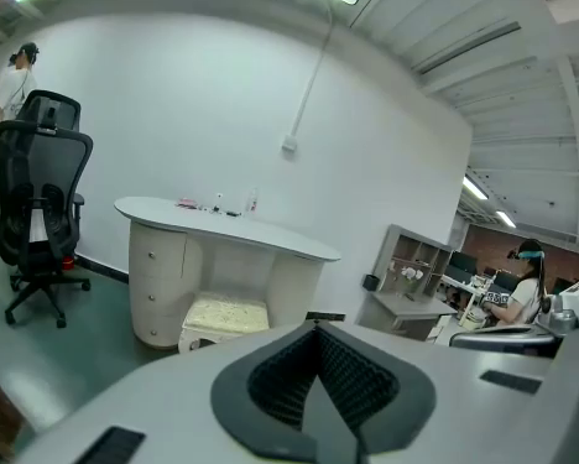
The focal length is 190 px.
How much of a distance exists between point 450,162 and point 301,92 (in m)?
1.671

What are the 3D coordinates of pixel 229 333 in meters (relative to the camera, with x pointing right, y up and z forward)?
(-0.248, -0.406, 0.692)

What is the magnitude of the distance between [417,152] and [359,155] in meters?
0.640

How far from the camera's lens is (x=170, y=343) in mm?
877

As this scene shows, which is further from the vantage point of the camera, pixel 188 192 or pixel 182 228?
pixel 188 192

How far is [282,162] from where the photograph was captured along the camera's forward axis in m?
1.238

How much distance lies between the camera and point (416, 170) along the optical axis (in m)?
1.420

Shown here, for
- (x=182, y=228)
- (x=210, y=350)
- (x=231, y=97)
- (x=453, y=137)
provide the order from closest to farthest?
1. (x=210, y=350)
2. (x=182, y=228)
3. (x=231, y=97)
4. (x=453, y=137)

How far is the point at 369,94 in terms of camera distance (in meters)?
1.227

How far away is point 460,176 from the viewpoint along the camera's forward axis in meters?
1.535

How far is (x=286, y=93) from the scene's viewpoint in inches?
45.09

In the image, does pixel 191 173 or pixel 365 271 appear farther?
pixel 365 271

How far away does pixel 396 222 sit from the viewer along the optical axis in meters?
1.483

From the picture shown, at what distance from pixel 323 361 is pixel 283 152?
1291 millimetres

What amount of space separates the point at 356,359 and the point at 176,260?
90.7 centimetres

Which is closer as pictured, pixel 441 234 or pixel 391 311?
pixel 391 311

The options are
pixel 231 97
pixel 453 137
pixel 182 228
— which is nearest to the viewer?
pixel 182 228

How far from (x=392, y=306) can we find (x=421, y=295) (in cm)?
65.5

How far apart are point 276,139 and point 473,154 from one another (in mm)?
2893

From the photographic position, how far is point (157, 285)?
77.4 cm

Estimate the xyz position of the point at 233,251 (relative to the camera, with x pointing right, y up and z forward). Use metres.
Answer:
(-0.404, -0.141, 1.323)

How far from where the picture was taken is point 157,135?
3.475 feet

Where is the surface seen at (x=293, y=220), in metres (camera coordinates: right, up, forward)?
(0.030, 0.080, 1.325)
